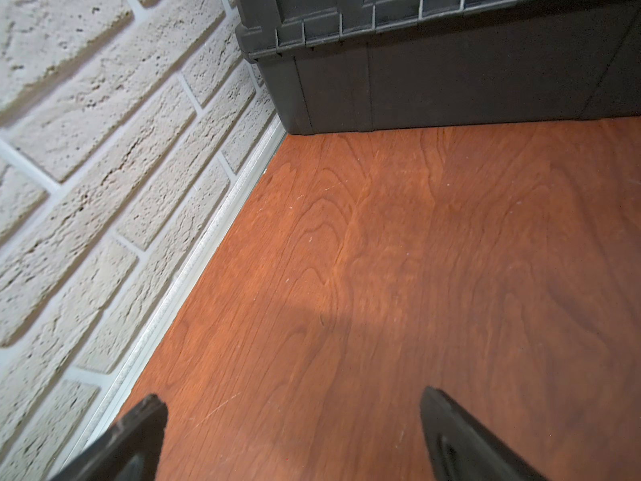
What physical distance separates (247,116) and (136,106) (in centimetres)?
16.4

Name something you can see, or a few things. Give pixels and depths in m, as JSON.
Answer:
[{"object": "black toolbox", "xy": [458, 62], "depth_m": 0.232}]

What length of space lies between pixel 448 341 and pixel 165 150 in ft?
1.006

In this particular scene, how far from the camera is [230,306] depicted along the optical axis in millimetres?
239

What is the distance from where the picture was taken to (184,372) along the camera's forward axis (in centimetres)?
21.5

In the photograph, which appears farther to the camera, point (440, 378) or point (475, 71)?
point (475, 71)

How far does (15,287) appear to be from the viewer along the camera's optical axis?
182 millimetres

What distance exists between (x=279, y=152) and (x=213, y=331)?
0.212 m

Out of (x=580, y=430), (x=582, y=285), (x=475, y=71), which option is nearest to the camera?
(x=580, y=430)

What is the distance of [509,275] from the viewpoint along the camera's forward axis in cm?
19.9

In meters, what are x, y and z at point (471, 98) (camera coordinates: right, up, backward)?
(0.134, 0.119, -0.255)

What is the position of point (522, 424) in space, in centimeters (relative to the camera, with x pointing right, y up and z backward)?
(10.9, -9.4, -15.4)

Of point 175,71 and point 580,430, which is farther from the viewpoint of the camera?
point 175,71

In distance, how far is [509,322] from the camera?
183 mm

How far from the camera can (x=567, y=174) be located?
229 mm

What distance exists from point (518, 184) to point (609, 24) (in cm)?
10.2

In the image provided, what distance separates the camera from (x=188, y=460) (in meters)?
0.179

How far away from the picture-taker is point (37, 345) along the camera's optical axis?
0.656ft
